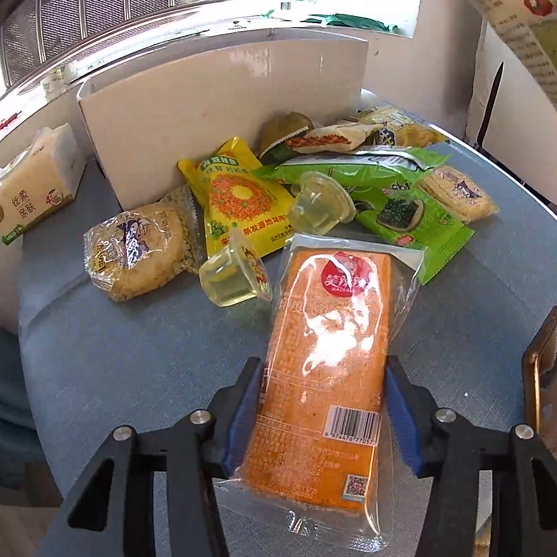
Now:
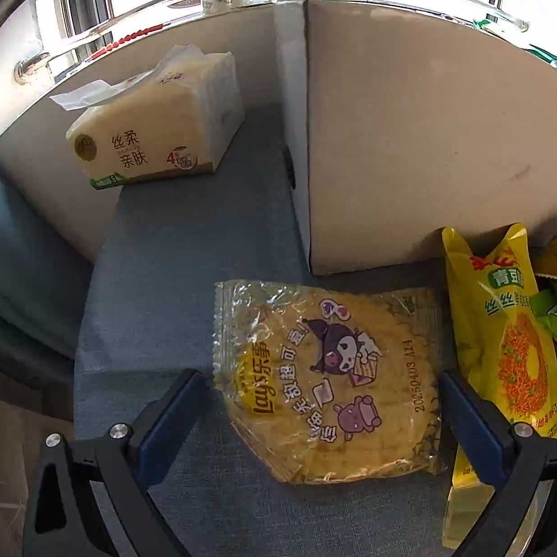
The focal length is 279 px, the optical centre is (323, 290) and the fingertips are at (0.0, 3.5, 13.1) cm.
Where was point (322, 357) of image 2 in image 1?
[124, 236]
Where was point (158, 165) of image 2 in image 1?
[42, 208]
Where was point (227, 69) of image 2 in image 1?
[66, 134]
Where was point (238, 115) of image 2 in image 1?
[80, 161]
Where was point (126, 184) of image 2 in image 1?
[25, 232]
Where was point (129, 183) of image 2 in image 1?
[26, 230]
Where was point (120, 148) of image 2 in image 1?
[18, 205]
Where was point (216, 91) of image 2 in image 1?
[64, 150]
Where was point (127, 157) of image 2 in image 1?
[22, 210]
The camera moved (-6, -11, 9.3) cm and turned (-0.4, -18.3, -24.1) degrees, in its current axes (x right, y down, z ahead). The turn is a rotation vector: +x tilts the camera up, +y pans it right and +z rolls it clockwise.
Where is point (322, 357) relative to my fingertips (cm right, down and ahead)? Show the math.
Same point in image 1: (124, 236)
Lens distortion: too large to triangulate
Estimated depth ≈ 9.9 cm
Right of the camera = (x − centre x) × depth ÷ focal length = (322 − 323) × 9.9 ÷ 279 = 0.0 cm
Down from the camera = (y − centre y) × depth ÷ focal length = (357 − 290) × 9.9 ÷ 279 = 2.4 cm
Offset = (right, down, depth) − fingertips = (0.0, 2.4, 9.9) − (0.0, 3.5, 13.1) = (0.0, -1.1, -3.2) cm
Between the fingers? no
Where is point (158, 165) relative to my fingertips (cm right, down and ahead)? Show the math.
Same point in image 1: (42, 208)
Lens distortion: too large to triangulate
Estimated depth ≈ 16.7 cm
Right of the camera ≈ -12.4 cm
Down from the camera ≈ -9.4 cm
Offset = (right, down, depth) − fingertips = (-12.4, -9.4, 16.7) − (0.0, 3.5, 13.1) = (-12.4, -12.9, 3.6) cm
Between the fingers? no
